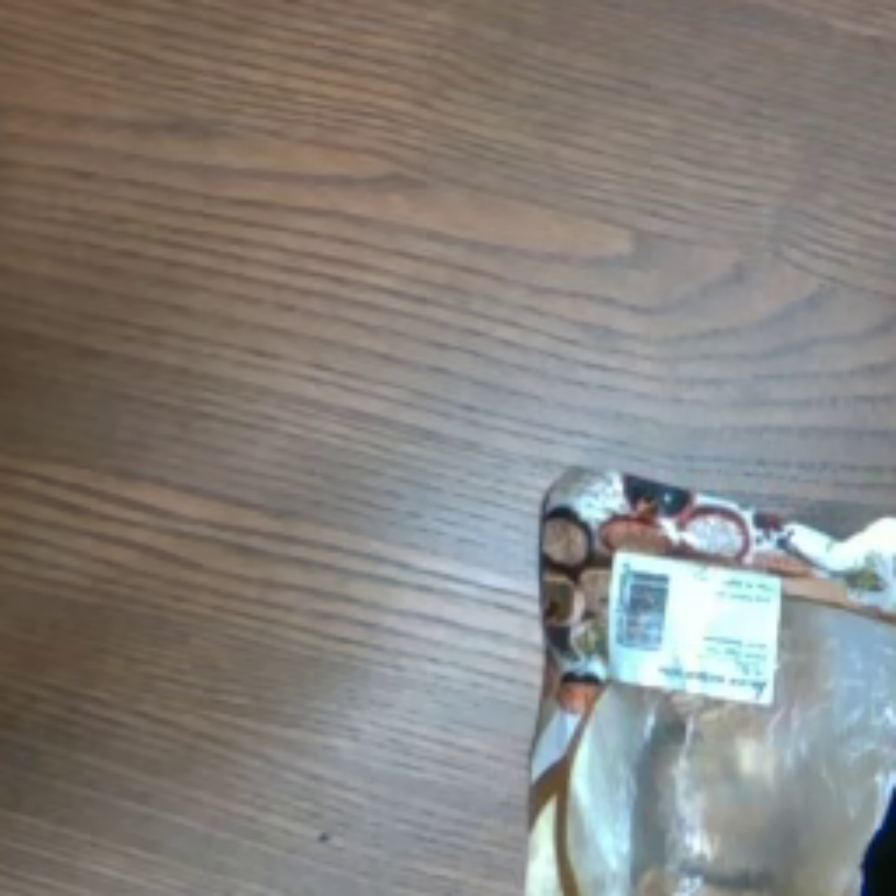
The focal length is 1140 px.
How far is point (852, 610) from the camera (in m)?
0.328
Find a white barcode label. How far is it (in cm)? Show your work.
Position in the image: (691, 607)
Endpoints: (609, 617), (776, 640)
Span in the image = sqrt((776 - 609)^2 + (640 - 617)^2) = 169 px
True span ≈ 4.8 cm
Distance = focal length * true span / span in the image = 1140 * 4.8 / 169 = 32.4 cm
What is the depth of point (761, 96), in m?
0.390
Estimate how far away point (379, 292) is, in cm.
38.2
